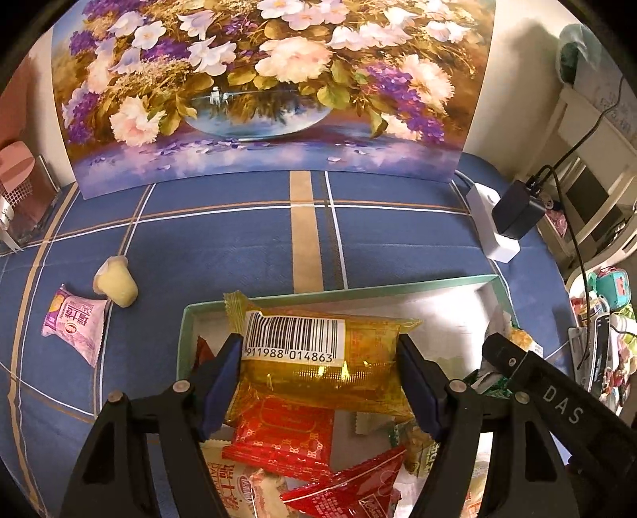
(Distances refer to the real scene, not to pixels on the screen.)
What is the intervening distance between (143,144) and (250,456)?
13.55 inches

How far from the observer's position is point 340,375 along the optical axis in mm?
95

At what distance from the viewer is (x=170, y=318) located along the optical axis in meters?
0.186

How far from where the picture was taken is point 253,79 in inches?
7.66

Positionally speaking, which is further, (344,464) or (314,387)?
(344,464)

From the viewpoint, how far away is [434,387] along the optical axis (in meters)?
0.069

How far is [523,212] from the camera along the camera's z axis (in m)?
0.193

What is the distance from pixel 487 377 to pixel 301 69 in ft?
1.042

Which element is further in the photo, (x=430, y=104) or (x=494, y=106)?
(x=494, y=106)

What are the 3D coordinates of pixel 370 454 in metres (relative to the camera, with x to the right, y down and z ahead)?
(0.040, 0.137, 0.144)

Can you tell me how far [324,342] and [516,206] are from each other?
26.6cm

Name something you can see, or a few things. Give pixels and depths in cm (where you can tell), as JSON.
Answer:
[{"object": "pale yellow jelly cup", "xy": [116, 281], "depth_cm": 16.6}, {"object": "pink bouquet", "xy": [20, 187]}, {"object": "pink packet", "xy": [76, 323]}, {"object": "large flower painting", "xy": [259, 88], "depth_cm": 20.4}, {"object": "yellow-orange snack packet", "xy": [319, 359], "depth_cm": 9.7}, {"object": "blue checked tablecloth", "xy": [239, 247], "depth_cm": 22.8}]

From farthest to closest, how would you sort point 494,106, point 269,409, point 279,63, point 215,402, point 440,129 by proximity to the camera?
point 494,106, point 440,129, point 279,63, point 269,409, point 215,402

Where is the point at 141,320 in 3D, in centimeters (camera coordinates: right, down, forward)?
(-16.2, 4.4, 18.0)

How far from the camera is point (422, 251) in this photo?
24.5 cm

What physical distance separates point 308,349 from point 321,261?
13.5 centimetres

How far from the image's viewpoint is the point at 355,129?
254mm

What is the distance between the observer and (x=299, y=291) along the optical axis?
0.690 ft
